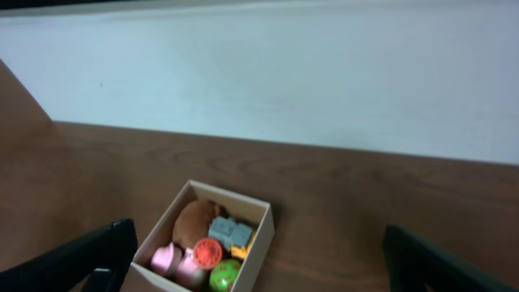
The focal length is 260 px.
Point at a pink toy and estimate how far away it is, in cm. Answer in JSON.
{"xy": [177, 267], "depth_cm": 47.9}
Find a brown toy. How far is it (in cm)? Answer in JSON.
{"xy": [200, 211], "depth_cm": 51.8}
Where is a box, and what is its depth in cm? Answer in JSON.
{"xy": [246, 208], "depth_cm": 53.2}
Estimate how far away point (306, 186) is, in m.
0.632
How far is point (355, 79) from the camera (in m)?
0.554
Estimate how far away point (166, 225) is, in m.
0.506
